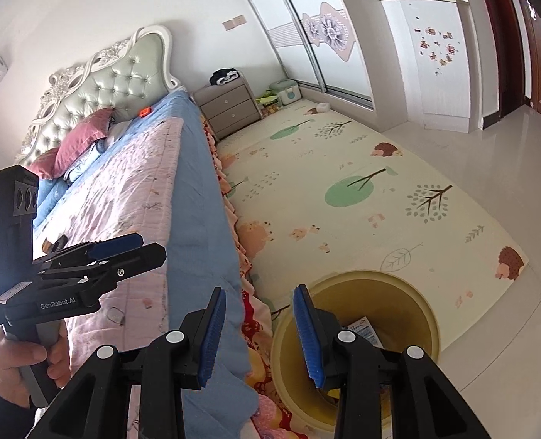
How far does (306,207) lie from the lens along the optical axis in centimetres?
94.6

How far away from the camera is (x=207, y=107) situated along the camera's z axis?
5.353ft

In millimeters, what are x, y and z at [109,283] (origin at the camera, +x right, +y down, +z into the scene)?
(-101, 39, 120)

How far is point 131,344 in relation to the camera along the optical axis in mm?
169

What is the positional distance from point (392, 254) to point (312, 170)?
0.575 metres

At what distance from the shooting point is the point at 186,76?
5.581 ft

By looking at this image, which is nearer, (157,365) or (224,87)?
(157,365)

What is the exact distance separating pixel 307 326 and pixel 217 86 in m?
1.856

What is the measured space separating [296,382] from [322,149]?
3.568 feet

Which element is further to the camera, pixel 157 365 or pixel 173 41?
pixel 173 41

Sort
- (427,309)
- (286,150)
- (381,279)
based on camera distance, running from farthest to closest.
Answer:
(286,150) > (381,279) > (427,309)

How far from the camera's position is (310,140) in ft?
4.271

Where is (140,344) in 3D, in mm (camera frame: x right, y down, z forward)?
(-120, 115, 174)

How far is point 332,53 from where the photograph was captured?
1127 mm

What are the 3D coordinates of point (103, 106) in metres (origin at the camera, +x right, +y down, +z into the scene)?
(-1.405, -1.009, 1.493)

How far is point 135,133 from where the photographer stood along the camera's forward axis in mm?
1060

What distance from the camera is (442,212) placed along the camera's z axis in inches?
26.91

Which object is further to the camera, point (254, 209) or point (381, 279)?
point (254, 209)

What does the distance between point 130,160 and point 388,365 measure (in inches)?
28.72

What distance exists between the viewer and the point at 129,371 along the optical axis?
5.7 cm

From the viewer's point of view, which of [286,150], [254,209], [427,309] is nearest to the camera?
[427,309]

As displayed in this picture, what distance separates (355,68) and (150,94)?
61.51 inches

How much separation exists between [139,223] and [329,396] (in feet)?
1.828
